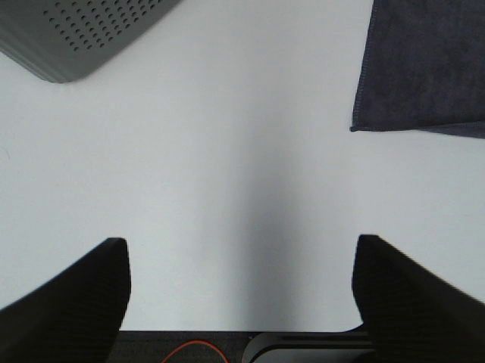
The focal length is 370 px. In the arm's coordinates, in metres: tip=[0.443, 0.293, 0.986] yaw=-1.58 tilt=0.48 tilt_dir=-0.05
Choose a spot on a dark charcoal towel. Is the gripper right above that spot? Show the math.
Dark charcoal towel: at (421, 82)
Where the gripper would land: (228, 227)
Error right in the image ≈ 0.207 m
Error up in the image ≈ 0.160 m
Image right, in the arm's axes = (cos(yaw), sin(yaw)) = (cos(-1.58), sin(-1.58)) = (-0.009, -1.000)
Image up, in the arm's axes = (-sin(yaw), cos(yaw)) = (1.000, -0.009)
Move = error right * image right + error up * image up = 0.207 * (-0.009, -1.000) + 0.160 * (1.000, -0.009) = (0.158, -0.208) m
New position = tip + move = (0.443, 0.293) + (0.158, -0.208) = (0.601, 0.085) m
Length of the move = sqrt(0.158^2 + (-0.208)^2) = 0.261 m
Lined up (within 0.02 m)? 0.261 >= 0.02, so no
